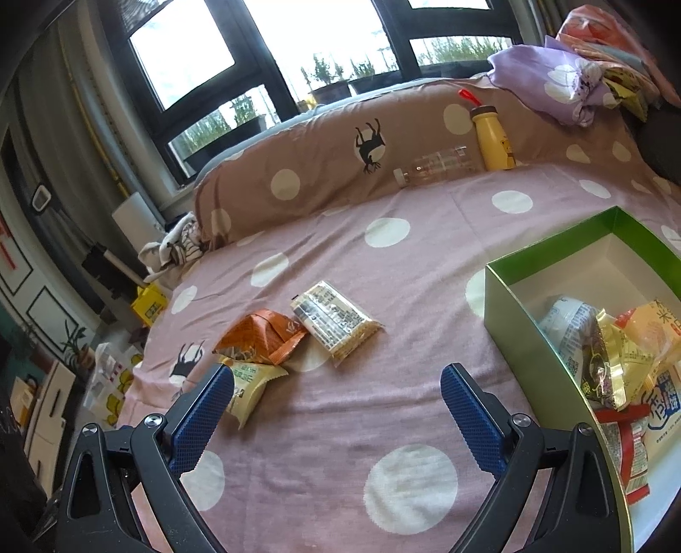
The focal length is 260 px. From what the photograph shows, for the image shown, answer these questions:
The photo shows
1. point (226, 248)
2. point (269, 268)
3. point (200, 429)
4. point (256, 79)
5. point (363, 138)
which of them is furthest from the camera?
point (256, 79)

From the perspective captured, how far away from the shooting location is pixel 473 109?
0.379 meters

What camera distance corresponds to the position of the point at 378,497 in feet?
0.472

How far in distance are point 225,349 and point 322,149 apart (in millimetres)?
436

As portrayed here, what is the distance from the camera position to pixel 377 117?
1.470ft

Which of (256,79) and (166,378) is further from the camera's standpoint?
(256,79)

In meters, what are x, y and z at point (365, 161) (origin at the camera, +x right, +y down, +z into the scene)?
(0.055, -0.265, 0.492)

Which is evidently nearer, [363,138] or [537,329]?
[537,329]

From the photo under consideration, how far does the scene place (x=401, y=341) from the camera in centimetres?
23.8

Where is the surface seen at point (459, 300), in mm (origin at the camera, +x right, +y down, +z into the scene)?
(121, 9, 243)

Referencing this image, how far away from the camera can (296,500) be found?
15.8 cm

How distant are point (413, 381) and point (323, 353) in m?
0.099

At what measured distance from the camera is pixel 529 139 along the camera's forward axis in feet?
1.225

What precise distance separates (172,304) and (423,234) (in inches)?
18.78

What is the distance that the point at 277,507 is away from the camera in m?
0.156

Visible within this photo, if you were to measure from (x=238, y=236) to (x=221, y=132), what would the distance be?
843mm

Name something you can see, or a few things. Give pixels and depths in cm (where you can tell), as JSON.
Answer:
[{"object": "clear plastic bottle", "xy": [434, 166]}, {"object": "green box", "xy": [517, 313], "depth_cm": 14.0}, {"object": "biscuit packet", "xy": [334, 321], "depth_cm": 26.5}, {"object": "yellow-green packet", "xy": [251, 389], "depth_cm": 22.9}, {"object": "orange packet", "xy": [262, 336], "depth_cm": 23.6}]

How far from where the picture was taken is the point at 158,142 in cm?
92.9
